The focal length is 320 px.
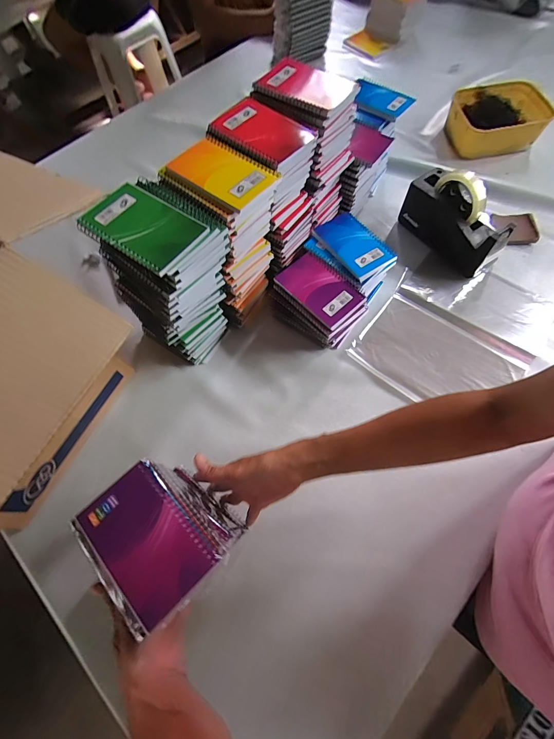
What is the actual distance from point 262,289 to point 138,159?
2.035 ft

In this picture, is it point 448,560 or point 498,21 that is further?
point 498,21

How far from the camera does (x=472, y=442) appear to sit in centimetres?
32.8

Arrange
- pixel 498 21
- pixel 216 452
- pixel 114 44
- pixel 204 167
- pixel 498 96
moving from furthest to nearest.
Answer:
pixel 114 44
pixel 498 21
pixel 498 96
pixel 216 452
pixel 204 167

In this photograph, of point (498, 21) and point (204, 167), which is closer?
point (204, 167)

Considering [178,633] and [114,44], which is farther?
[114,44]

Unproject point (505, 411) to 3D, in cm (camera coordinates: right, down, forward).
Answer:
(21.9, 4.1, 30.7)

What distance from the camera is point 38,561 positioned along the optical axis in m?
0.460

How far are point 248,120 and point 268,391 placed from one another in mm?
402

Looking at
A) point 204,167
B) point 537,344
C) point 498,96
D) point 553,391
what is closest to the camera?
point 553,391

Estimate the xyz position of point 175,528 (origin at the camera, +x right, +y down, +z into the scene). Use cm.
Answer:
(-10.0, 15.6, 31.4)

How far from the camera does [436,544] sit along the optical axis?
1.477 ft

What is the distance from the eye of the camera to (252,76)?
1110 millimetres

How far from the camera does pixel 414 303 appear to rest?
2.012 feet

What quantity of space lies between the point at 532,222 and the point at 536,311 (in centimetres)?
21.5

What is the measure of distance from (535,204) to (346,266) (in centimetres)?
51.2

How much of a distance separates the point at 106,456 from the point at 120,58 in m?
2.384

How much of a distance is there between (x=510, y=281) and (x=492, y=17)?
1.206m

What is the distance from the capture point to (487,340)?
578 millimetres

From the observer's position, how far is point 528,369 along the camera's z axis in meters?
0.550

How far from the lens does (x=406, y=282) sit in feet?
2.110

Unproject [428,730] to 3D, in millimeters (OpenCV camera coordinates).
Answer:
(437, 1039, 921)

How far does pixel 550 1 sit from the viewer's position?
110.4 cm
